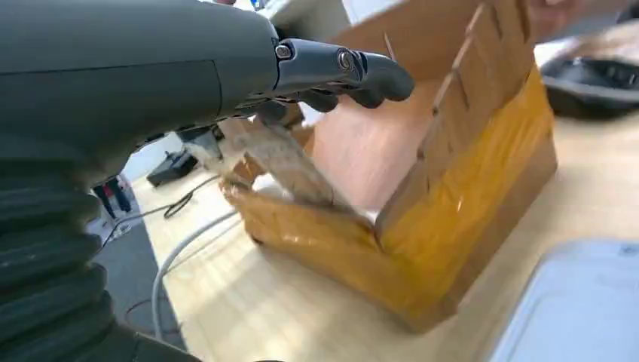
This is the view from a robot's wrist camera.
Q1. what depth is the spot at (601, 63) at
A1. 0.295 meters

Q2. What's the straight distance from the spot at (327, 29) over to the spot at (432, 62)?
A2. 0.547 meters

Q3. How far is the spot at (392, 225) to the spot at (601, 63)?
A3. 0.301 meters

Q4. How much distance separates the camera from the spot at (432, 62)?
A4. 0.244 meters

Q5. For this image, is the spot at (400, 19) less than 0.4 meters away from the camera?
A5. yes

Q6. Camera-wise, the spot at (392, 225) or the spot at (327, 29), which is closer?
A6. the spot at (392, 225)

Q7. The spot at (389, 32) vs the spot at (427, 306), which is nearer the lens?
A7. the spot at (427, 306)

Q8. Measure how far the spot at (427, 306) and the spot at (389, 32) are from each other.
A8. 0.204 meters

